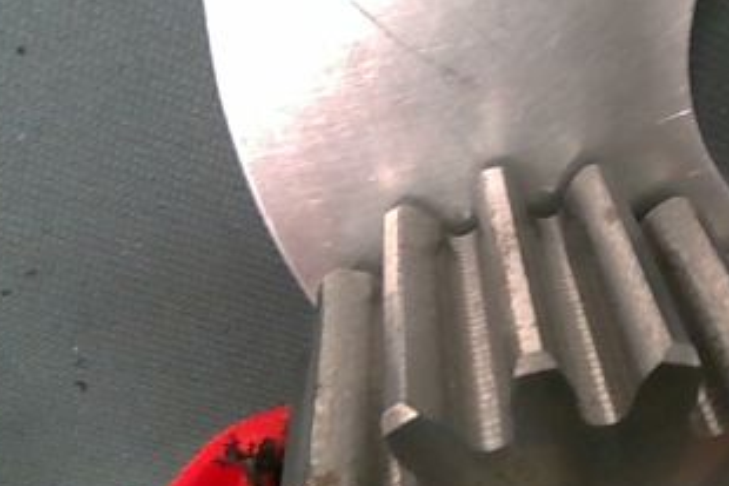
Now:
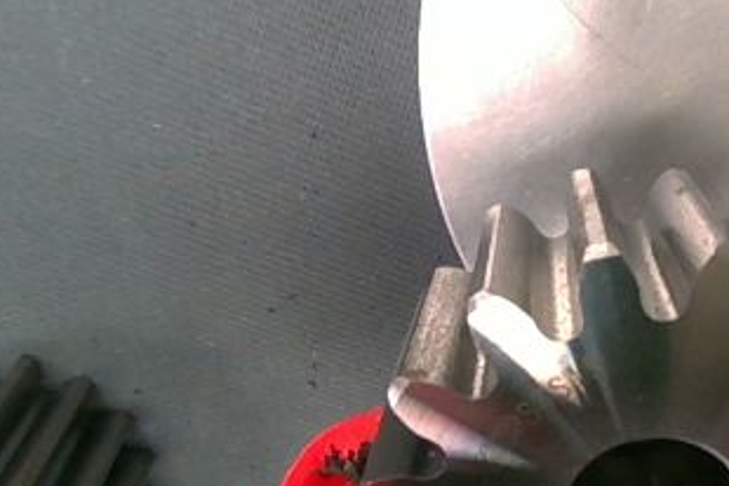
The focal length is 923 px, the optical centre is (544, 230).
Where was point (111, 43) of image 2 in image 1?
out of view
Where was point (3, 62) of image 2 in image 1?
out of view
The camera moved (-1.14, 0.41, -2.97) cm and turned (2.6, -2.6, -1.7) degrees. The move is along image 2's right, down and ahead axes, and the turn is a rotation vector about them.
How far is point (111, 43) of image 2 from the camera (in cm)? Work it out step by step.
Same point in image 1: out of view, so can't triangulate
Depth ≈ 11.6 cm
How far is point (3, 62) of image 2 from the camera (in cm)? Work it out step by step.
Same point in image 1: out of view, so can't triangulate
Depth ≈ 11.6 cm
